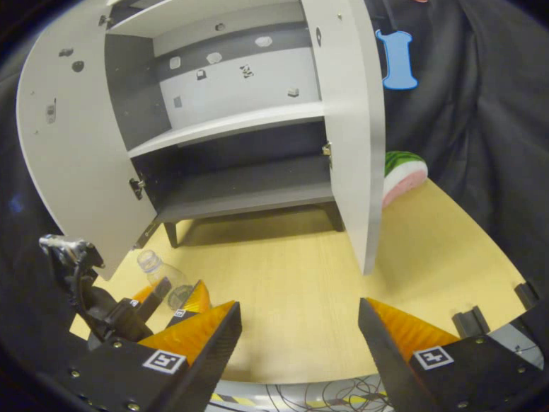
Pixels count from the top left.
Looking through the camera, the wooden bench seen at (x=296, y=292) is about 42.3 cm away.
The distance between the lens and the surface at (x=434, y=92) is 55.7 cm.
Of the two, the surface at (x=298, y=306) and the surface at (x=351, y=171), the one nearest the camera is the surface at (x=351, y=171).
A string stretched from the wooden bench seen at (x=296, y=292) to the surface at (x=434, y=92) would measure 85.4 cm.
